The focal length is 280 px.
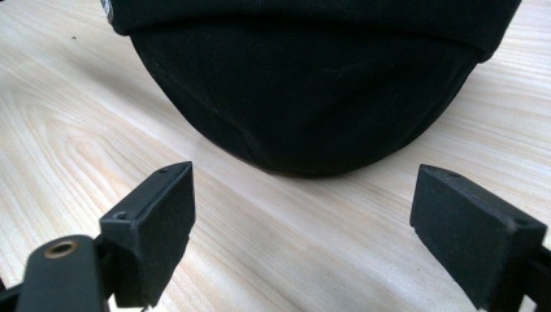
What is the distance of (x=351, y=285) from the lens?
119 mm

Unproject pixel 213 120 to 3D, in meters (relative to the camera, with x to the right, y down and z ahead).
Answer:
(-0.032, -0.018, 0.147)

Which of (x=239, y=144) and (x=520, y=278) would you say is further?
(x=239, y=144)

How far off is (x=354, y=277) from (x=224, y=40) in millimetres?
109

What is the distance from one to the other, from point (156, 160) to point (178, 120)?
0.038 m

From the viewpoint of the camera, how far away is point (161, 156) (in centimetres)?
18.6

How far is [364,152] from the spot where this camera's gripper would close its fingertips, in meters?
0.040

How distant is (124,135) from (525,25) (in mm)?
325

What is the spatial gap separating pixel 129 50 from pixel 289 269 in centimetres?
28.7

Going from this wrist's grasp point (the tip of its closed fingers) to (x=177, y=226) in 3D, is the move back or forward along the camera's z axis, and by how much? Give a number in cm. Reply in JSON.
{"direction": "back", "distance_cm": 3.7}

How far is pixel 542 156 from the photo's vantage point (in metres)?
0.147

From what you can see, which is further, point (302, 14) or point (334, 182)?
point (334, 182)

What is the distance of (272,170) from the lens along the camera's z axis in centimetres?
16.3

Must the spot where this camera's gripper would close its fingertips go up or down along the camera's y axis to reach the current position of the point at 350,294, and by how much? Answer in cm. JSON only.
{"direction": "down", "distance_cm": 5.1}

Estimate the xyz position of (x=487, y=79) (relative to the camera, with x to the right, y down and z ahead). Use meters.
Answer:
(0.145, -0.052, 0.190)

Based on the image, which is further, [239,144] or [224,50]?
[239,144]

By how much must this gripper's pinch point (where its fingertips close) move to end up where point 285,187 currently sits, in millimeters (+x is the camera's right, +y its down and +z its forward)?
(-3, 11, 43)

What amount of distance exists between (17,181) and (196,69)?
169 millimetres

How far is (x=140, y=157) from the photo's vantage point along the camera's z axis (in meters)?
0.187

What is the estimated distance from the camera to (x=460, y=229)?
7.5 cm

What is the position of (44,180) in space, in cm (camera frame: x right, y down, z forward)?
(-15.3, 1.6, 18.7)

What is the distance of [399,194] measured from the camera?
0.143 m

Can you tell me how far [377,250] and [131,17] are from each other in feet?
0.469

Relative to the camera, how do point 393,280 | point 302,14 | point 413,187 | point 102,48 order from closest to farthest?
point 302,14
point 393,280
point 413,187
point 102,48

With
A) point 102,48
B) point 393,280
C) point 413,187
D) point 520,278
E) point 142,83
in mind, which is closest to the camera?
point 520,278

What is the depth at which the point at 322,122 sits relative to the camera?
119 millimetres

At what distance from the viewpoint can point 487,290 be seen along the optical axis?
0.066 meters
